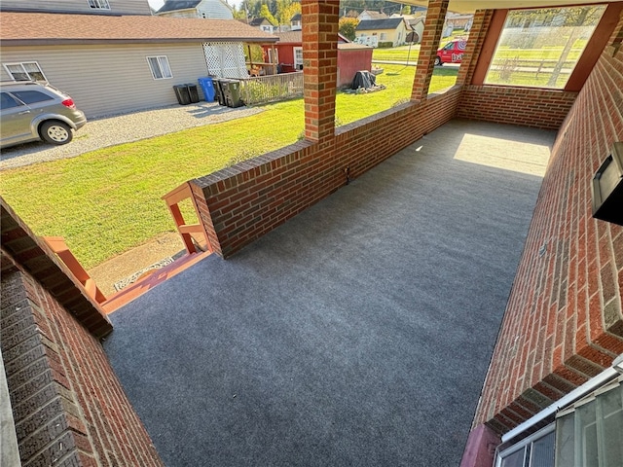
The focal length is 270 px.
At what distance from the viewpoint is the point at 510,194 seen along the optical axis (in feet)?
12.0

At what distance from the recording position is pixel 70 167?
604 centimetres

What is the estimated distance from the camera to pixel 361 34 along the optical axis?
39469 millimetres

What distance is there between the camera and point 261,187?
2.70m

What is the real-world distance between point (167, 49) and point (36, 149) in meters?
7.34

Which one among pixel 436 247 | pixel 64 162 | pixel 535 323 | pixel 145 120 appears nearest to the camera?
pixel 535 323

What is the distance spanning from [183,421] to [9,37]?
527 inches

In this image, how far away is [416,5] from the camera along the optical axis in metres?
5.21

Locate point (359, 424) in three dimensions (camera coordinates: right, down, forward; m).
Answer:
(0.27, 1.09, 1.51)

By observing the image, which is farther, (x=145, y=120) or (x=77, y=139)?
(x=145, y=120)

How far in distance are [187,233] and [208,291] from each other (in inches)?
50.7

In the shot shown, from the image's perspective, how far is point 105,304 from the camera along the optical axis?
2398 mm

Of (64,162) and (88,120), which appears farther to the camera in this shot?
(88,120)

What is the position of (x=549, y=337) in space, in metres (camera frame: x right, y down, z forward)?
(1.00, 0.44, 1.12)

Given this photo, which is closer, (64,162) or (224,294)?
(224,294)

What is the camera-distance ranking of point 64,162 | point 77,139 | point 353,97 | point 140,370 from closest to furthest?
point 140,370
point 64,162
point 77,139
point 353,97

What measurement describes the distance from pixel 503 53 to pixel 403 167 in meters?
4.64

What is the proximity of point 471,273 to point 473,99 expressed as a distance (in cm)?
625

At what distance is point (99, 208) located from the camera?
4598mm

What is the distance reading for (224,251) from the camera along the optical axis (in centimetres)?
264

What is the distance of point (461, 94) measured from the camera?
266 inches

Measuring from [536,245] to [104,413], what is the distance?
2926 millimetres

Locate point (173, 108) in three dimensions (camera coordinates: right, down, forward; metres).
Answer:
(-5.80, -5.26, 11.16)
